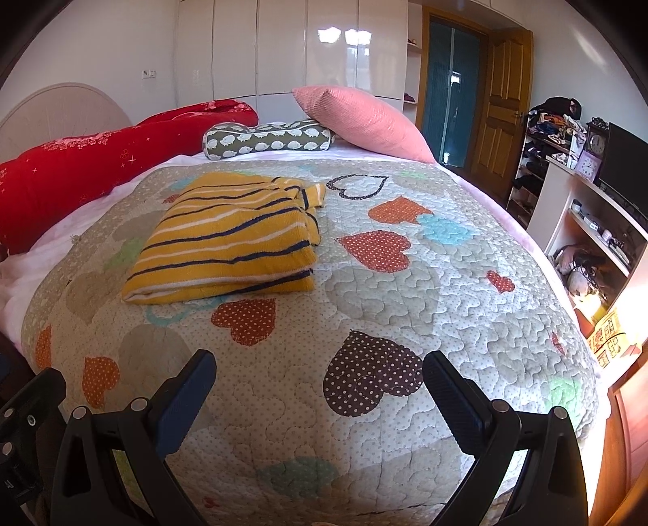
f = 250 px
(1) Camera-to-spot at pixel (463, 136) range in centimeters? Leave out the unit.
Solution: 245.0
(2) Estimate the distance between the camera and the heart-patterned quilt at pixel (425, 308). Use centimeters. Leave out the unit.
Solution: 23.0
(3) So how far away from us is the spot at pixel (293, 277) in this picture in centimeters? Leave out the unit.
Solution: 22.9
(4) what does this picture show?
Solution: a bedroom with a big bed under a heart-patterned quilt, with a folded yellow striped cloth and some pillows on it, seen from behind black gripper fingers.
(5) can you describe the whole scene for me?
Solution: a bed with a pale heart-patterned quilt fills most of the view, with a yellow striped cloth, a long red bolster, a pink pillow and a green patterned pillow on top. glossy white cabinets line the back wall next to an open wooden door, and cluttered shelves and a dark screen are on the right. black gripper fingers stick in from the bottom.
(6) From the camera, how far is the spot at pixel (243, 472) in centimeters? Leave out the unit.
Solution: 12.4
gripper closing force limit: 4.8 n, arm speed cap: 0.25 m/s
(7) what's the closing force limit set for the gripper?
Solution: 4.8 n
